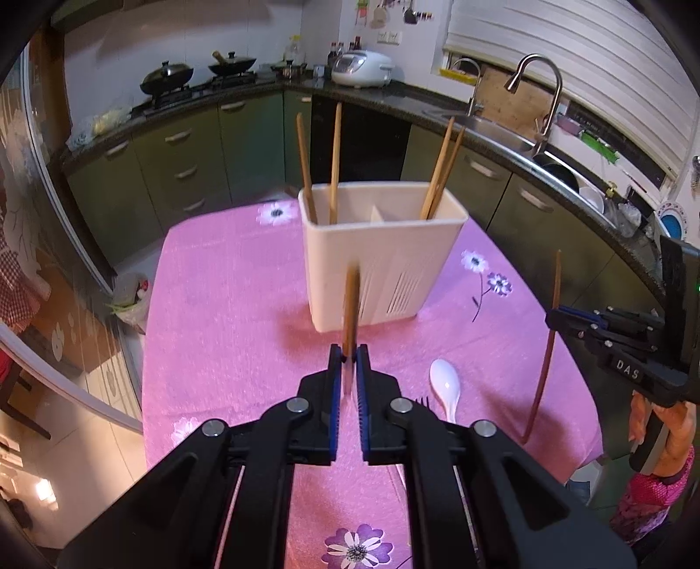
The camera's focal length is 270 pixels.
What's the z-distance of the pink flowered tablecloth seen at [228, 307] from the camera in centimeters? Number only.

32.1

What's the z-distance of the wooden chopstick seen at [351, 307] from the camera in centimeters? Number only.

13.5

What's the z-distance of the white utensil holder seen at [376, 267] from the camera in centimeters? Number only.

23.5

What's the z-distance of the white spoon seen at [446, 388] from the camera in centimeters? Number only.

27.3

What's the z-distance of point [345, 412] from the camera in centimeters? Number only.

25.4

